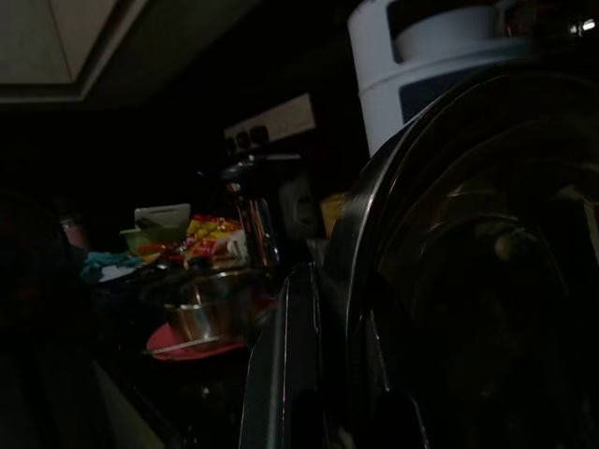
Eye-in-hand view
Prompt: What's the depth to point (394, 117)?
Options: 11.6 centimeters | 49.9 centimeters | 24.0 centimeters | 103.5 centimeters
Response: 49.9 centimeters

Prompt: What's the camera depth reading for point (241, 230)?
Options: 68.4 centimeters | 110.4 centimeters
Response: 110.4 centimeters

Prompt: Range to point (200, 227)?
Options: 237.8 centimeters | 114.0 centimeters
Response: 114.0 centimeters

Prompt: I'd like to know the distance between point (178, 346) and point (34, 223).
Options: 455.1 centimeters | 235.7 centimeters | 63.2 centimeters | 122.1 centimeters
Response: 63.2 centimeters

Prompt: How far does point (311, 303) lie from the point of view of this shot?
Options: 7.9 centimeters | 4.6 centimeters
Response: 7.9 centimeters

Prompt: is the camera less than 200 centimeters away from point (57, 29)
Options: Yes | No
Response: Yes

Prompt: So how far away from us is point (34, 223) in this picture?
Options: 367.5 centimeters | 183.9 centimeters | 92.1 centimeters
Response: 92.1 centimeters

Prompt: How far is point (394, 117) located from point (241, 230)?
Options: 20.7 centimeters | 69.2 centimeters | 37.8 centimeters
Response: 69.2 centimeters

